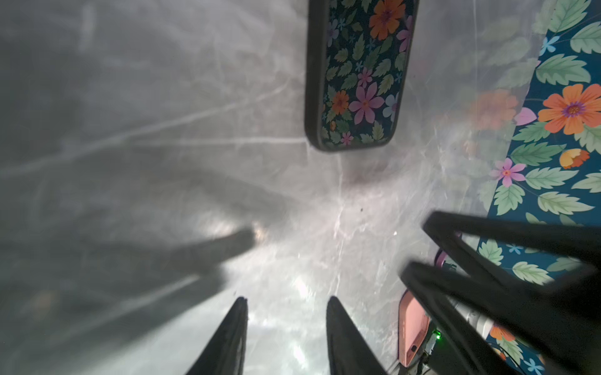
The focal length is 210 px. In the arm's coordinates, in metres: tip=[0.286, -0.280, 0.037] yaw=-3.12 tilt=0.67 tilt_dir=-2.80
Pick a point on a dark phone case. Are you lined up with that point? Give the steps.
Dark phone case: pixel (345, 22)
Going straight down, the gripper lands at: (256, 277)
Offset right in the picture: about 0.044 m
Offset up in the picture: about 0.119 m
Picture right, in the arm's axes = (cos(yaw), sin(yaw)) = (cos(-3.12), sin(-3.12)) = (-1.000, -0.022)
Picture up, in the arm's axes = (-sin(yaw), cos(yaw)) = (0.022, -1.000)
Move = offset right * picture right + offset up * picture up = 0.044 * (-1.000, -0.022) + 0.119 * (0.022, -1.000) = (-0.041, -0.120) m
Goal = tip + move = (0.286, -0.280) + (-0.041, -0.120) = (0.245, -0.400) m
Length of the move = sqrt((-0.041)^2 + (-0.120)^2) = 0.127 m
Lined up (within 0.02 m)? 0.127 >= 0.02, so no
